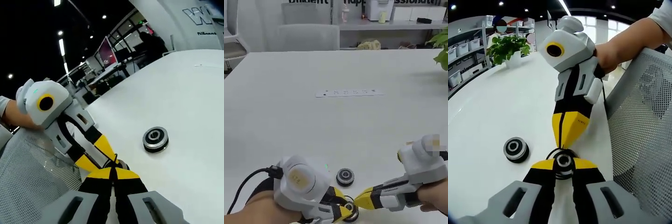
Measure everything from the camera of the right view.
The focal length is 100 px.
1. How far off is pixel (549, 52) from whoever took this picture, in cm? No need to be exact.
From the lens, pixel (549, 52) is about 13 centimetres away.
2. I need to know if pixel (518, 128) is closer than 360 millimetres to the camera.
Yes.
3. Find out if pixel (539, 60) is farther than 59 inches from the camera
No.
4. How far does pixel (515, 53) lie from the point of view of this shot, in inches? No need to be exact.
The depth of pixel (515, 53) is 24 inches.
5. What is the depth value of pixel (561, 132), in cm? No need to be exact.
Along the camera's viewing axis, pixel (561, 132) is 12 centimetres out.
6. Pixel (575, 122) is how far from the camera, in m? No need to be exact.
The distance from the camera to pixel (575, 122) is 0.11 metres.
